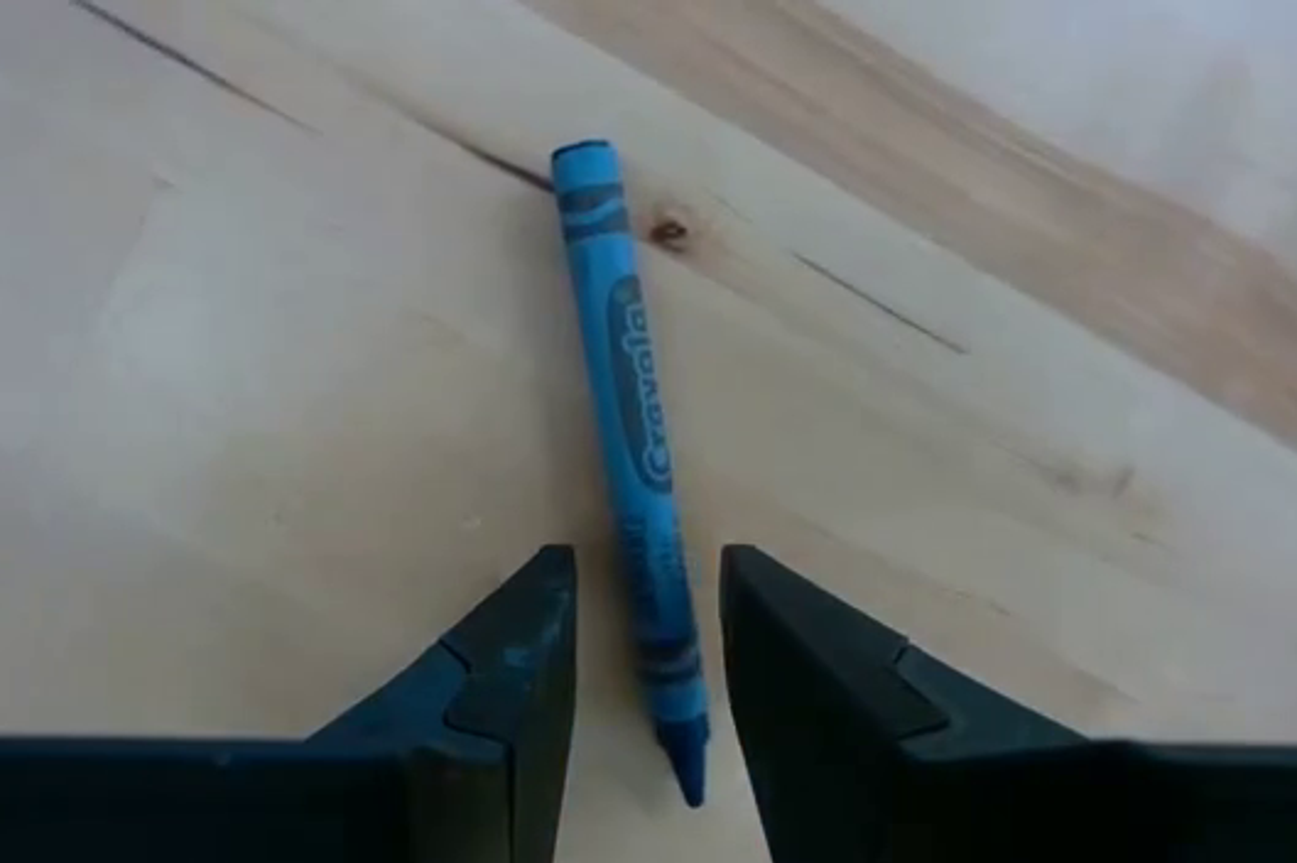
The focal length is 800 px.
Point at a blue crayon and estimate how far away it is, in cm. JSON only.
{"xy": [631, 467], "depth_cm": 10.4}
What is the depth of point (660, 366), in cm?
11.0
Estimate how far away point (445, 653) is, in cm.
7.2
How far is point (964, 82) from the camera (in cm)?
10.8
